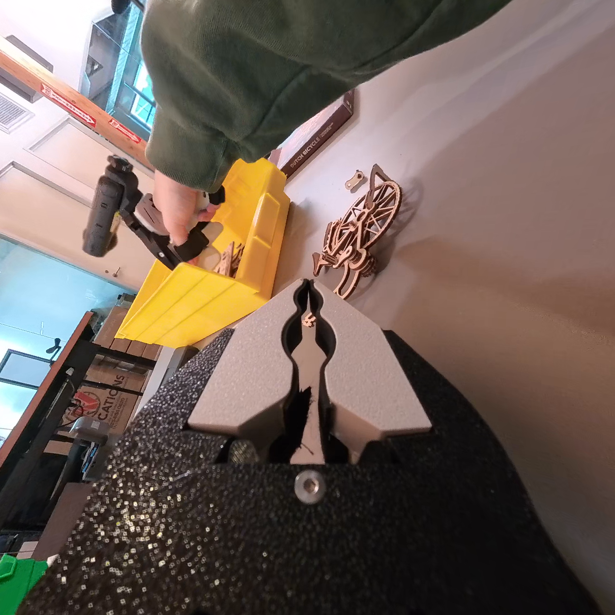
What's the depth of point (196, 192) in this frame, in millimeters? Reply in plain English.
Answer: The range from the camera to point (196, 192) is 305 millimeters.
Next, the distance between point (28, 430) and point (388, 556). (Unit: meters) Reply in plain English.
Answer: distance from point (28, 430) to point (388, 556) is roughly 1.774 meters
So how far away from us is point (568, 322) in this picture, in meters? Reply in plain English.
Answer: The range from the camera to point (568, 322) is 0.103 meters.
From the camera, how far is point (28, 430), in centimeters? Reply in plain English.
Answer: Relative to the camera, point (28, 430) sits at a depth of 116.5 centimeters.
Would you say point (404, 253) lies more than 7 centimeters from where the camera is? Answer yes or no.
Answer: Yes
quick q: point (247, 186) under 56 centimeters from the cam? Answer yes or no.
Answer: Yes
